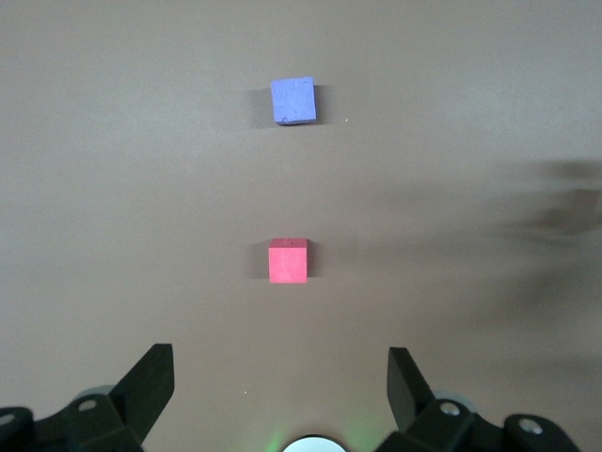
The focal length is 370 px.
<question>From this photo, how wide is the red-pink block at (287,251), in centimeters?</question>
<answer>5.9</answer>
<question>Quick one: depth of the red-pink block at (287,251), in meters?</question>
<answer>0.572</answer>
